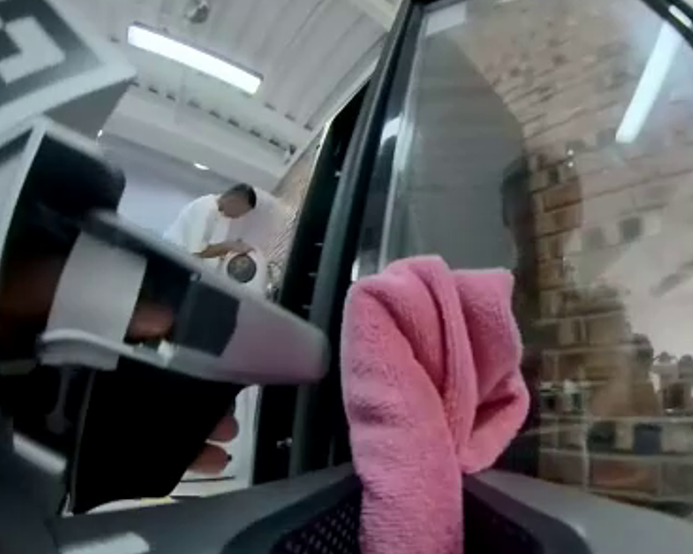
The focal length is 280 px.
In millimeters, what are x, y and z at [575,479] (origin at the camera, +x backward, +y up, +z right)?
(-288, -325, 359)

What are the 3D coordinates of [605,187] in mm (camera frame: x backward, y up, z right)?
(-408, 200, 487)

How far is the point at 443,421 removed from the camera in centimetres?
7.2

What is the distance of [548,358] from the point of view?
409 millimetres

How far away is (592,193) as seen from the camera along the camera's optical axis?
1.409 ft

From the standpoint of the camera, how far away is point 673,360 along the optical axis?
232mm

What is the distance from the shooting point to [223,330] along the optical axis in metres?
0.089

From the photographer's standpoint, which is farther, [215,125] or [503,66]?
[215,125]

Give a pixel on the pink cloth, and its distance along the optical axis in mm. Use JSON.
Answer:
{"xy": [434, 383], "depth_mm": 80}

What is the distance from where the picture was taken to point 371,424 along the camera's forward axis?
2.93 inches

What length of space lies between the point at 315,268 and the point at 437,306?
1.722ft

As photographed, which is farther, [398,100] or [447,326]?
[398,100]

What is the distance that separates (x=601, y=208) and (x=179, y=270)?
632 mm

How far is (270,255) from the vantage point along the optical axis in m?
2.524

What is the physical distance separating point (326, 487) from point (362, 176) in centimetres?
23.0

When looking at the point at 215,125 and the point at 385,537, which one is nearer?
the point at 385,537

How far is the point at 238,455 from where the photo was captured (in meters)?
0.894

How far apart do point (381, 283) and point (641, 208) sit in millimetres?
573
